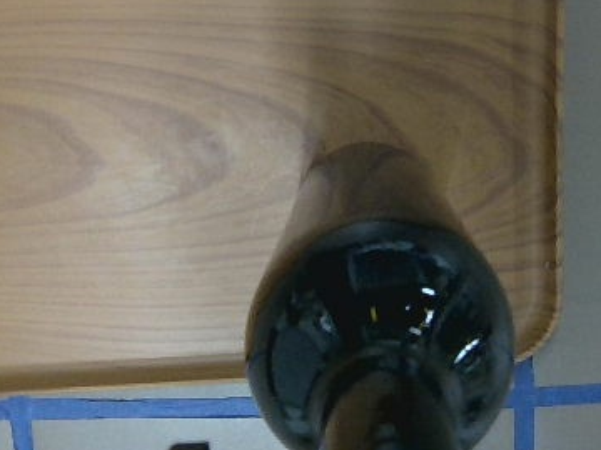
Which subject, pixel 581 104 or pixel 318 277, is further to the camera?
pixel 581 104

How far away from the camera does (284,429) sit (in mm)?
202

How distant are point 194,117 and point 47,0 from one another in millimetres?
79

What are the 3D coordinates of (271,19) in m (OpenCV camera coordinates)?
(-0.013, -0.090, 0.333)

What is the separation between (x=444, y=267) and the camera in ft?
0.620

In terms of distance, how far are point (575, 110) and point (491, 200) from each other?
56mm

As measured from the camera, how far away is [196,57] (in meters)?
0.339

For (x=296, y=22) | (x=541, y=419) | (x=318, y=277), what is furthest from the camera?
(x=541, y=419)

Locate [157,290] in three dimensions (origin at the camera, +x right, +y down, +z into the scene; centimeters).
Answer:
(-6.5, 3.0, 36.7)

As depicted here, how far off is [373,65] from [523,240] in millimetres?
106

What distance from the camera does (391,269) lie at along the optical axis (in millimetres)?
188

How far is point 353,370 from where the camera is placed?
177mm

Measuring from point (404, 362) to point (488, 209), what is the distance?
7.39 inches

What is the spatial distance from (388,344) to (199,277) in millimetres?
197

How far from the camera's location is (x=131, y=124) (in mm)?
348

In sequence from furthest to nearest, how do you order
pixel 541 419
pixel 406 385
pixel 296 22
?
pixel 541 419
pixel 296 22
pixel 406 385

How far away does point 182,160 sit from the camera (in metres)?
0.351

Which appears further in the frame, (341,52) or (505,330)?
(341,52)

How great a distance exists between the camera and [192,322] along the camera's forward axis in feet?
1.214

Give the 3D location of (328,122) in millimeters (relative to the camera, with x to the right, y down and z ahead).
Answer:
(12, -46, 343)

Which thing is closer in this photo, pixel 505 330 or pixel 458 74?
pixel 505 330

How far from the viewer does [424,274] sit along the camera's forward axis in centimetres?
18.7

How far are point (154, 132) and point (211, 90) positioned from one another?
0.032m
